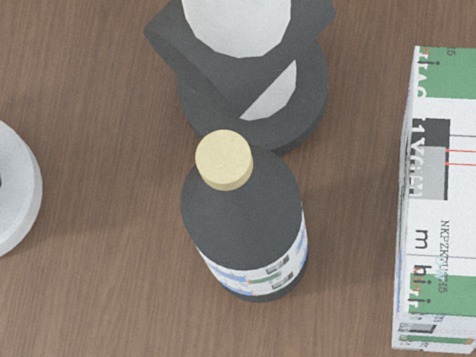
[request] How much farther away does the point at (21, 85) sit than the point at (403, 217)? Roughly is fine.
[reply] 186 mm
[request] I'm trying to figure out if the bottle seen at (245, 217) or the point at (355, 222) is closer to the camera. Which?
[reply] the bottle seen at (245, 217)
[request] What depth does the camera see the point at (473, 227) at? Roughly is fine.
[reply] 767 mm
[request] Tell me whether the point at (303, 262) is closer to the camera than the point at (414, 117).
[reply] no
